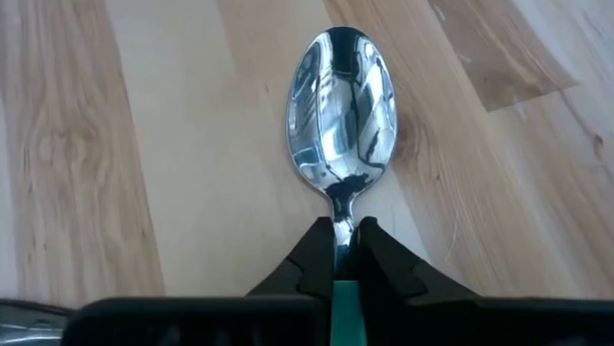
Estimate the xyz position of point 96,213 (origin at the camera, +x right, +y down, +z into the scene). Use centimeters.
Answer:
(-7.0, 1.3, 10.8)

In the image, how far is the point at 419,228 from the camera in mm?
111

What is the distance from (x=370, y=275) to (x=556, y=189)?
83mm

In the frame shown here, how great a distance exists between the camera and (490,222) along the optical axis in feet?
0.366

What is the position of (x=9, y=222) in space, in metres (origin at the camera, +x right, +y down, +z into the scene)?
(-0.098, 0.016, 0.107)

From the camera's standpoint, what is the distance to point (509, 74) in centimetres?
12.6

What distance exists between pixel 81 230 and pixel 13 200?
0.084 ft

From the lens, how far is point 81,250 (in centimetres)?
10.5

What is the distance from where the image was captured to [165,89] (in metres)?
0.120

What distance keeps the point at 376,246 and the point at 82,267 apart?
0.305 ft

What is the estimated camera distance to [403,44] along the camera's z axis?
0.129m

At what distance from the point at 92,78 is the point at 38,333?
0.086 metres

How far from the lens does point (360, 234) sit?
0.311 feet

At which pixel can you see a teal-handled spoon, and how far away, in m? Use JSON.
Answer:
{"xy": [341, 115], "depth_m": 0.105}

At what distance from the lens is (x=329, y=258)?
7.6cm

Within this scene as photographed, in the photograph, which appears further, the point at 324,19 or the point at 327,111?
the point at 324,19
